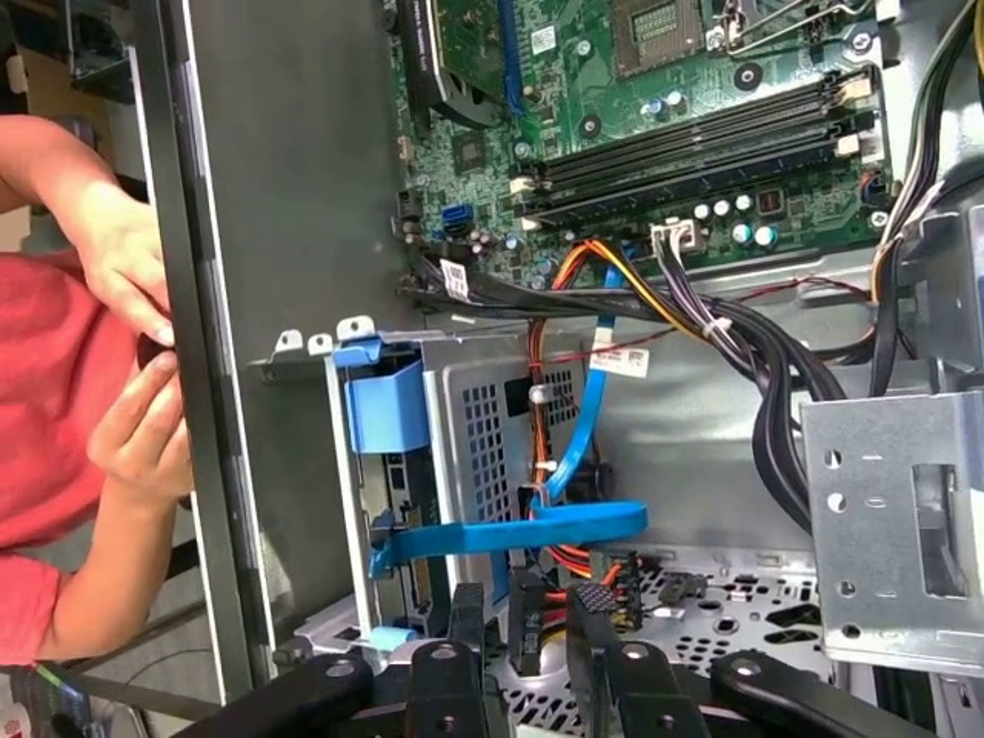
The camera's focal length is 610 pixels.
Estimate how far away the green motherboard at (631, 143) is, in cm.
31.3
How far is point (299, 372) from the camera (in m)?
0.276
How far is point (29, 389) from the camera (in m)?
0.647
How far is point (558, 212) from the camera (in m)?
0.293
